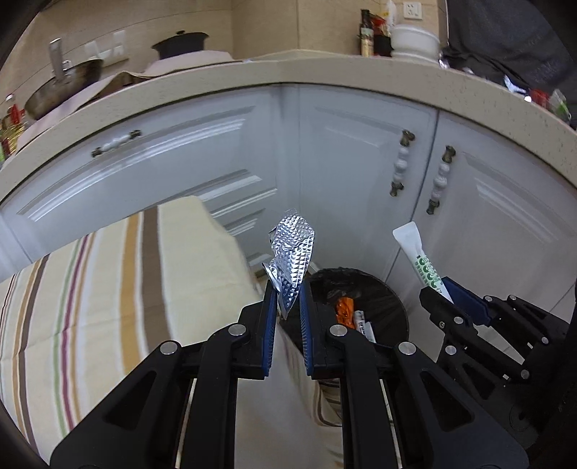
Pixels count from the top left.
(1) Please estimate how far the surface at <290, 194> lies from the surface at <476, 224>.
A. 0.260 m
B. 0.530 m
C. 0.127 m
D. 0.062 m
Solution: B
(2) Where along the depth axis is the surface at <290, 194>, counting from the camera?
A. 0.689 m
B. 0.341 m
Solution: A
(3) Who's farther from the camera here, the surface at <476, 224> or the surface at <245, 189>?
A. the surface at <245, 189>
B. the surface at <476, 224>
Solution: A
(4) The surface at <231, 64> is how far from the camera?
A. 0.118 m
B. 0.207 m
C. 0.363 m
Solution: C
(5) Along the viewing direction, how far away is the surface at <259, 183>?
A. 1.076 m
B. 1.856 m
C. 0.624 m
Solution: C
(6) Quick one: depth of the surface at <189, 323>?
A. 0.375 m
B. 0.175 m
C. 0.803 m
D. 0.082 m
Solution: B
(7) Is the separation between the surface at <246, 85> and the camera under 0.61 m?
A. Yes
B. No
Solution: A
